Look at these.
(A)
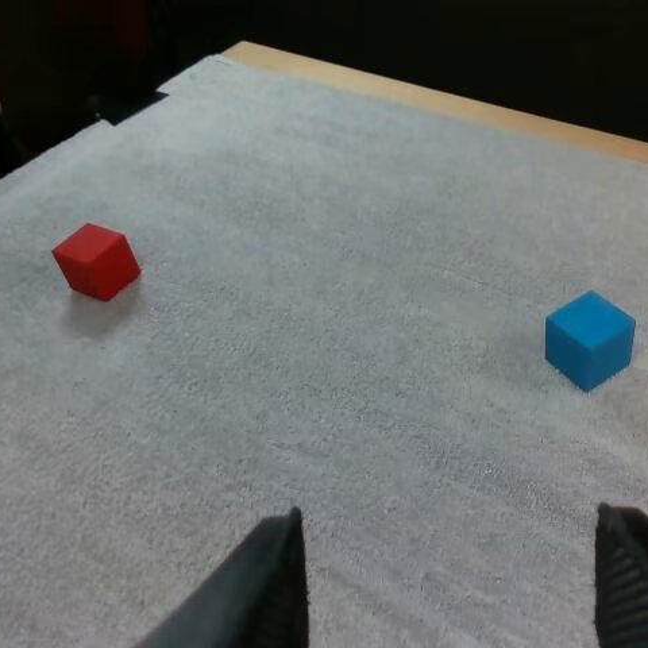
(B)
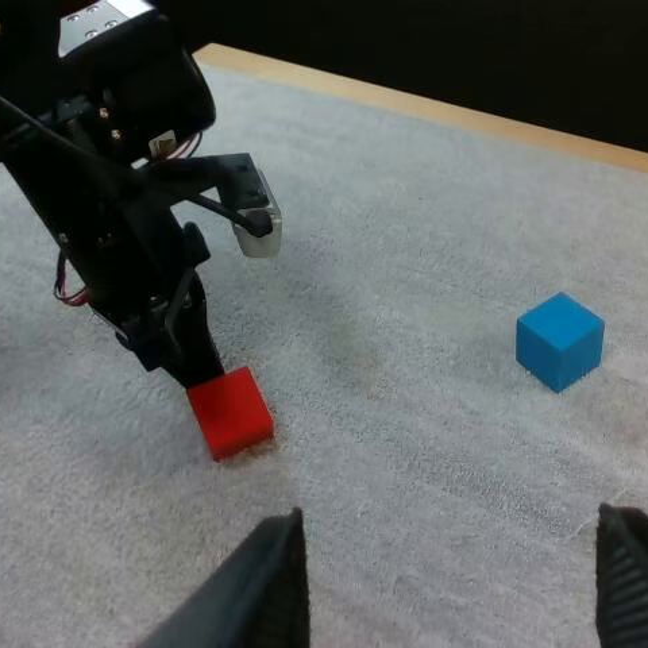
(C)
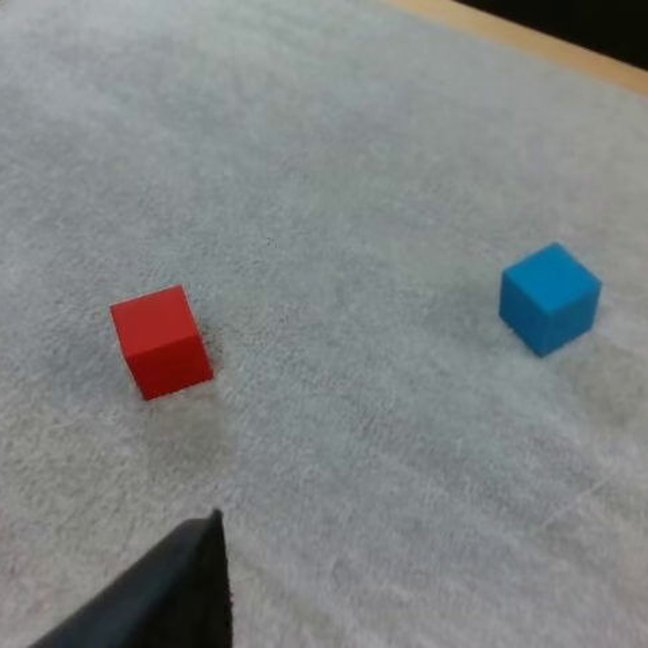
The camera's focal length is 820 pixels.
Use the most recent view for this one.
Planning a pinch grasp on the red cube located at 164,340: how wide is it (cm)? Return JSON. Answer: {"answer_cm": 4.0}
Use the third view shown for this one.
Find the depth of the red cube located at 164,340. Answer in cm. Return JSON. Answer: {"answer_cm": 43.2}
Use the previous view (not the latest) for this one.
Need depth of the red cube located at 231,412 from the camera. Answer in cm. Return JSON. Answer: {"answer_cm": 50.5}
